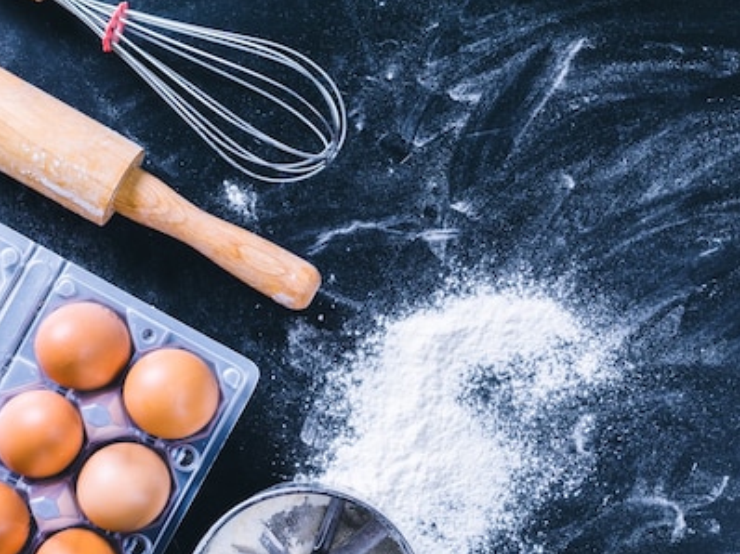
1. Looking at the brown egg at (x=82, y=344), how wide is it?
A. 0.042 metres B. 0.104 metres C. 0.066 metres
A
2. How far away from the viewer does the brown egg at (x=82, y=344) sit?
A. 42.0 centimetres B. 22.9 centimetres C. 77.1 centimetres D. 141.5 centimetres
C
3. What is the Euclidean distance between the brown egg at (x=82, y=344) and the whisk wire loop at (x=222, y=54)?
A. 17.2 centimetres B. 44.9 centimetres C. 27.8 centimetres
A
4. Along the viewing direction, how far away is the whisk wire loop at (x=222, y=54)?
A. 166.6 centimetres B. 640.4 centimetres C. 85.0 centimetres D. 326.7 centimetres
C
